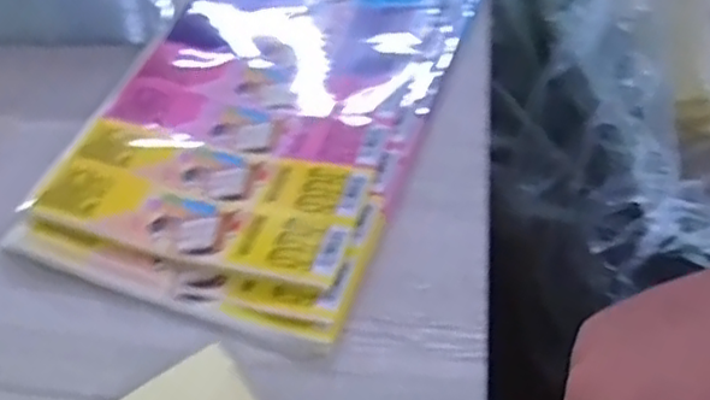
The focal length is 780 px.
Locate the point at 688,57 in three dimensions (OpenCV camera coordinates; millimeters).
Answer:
(271, -116, 653)

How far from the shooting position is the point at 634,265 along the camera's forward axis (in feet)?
1.81

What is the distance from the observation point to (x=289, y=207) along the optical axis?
0.41m

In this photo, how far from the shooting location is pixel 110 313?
0.38m

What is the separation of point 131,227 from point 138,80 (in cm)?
12.5

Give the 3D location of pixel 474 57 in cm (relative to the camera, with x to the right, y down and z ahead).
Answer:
(7.7, -9.2, 51.1)

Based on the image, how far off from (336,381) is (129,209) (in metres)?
0.15

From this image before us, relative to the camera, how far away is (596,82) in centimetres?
61.3

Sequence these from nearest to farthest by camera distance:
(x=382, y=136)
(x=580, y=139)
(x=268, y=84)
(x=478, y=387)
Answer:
(x=478, y=387) → (x=382, y=136) → (x=268, y=84) → (x=580, y=139)

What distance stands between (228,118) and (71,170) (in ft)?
0.32

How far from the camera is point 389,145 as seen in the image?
446mm

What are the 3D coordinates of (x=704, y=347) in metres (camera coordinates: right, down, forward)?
(0.112, 0.047, 0.260)

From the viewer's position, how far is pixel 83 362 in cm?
36.5

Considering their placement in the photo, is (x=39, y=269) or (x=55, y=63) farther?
(x=55, y=63)

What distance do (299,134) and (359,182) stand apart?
0.06 m

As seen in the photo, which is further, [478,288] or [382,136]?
[382,136]

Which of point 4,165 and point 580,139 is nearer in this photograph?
point 4,165

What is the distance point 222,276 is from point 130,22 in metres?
0.22

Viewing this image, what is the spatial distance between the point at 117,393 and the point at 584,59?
44.3 centimetres

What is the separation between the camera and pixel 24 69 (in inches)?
20.39

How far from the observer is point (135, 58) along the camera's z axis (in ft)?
1.70

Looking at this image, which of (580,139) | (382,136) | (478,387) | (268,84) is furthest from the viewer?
(580,139)

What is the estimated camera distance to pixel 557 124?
0.63 meters
